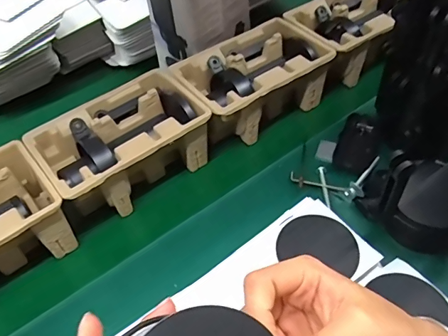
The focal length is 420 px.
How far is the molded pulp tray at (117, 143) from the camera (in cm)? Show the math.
Edges: (55, 189), (196, 97)
True size ≈ 24.4 cm
Size in pixels = √((196 - 55)² + (189 - 97)²) = 168 px
Depth = focal length × true size / size in pixels = 420 × 24.4 / 168 = 61.0 cm
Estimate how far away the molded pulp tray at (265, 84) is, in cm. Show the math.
Edges: (208, 126), (335, 52)
True size ≈ 23.9 cm
Size in pixels = √((335 - 208)² + (126 - 52)²) = 147 px
Depth = focal length × true size / size in pixels = 420 × 23.9 / 147 = 68.3 cm
